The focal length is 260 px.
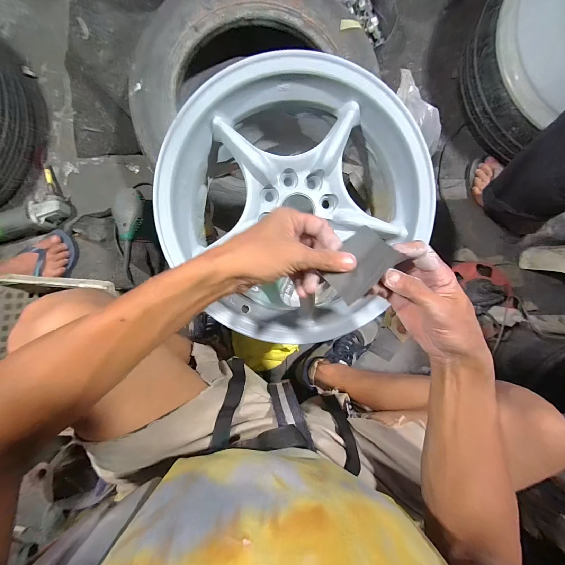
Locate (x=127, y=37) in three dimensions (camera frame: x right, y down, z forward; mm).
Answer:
(-414, -656, 693)

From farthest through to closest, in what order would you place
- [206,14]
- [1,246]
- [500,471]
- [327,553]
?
1. [1,246]
2. [206,14]
3. [500,471]
4. [327,553]

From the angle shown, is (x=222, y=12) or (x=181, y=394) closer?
(x=181, y=394)

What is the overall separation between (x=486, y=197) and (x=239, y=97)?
608 mm

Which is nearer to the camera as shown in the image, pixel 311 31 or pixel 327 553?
pixel 327 553

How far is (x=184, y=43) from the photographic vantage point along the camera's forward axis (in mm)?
551

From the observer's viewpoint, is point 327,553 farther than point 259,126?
No

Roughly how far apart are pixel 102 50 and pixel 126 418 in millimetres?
924

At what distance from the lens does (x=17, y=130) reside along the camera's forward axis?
0.628 metres

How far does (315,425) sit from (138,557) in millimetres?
262

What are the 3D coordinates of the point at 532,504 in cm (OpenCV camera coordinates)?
(42.3, 37.5, 43.6)

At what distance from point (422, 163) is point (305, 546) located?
18.17 inches

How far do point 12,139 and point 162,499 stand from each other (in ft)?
2.822

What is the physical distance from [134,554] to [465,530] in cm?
31.2

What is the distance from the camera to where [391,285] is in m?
0.263

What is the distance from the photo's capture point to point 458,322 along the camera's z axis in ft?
0.827

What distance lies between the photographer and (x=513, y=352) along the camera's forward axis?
2.537 feet

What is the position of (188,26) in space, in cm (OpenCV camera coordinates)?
(-19.7, -54.0, 54.5)

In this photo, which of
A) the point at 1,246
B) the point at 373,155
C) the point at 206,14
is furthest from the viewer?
the point at 1,246

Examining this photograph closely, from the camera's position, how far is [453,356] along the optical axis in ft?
0.905

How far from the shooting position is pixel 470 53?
0.638 m

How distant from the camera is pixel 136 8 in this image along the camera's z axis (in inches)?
27.17

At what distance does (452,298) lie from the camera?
0.262m
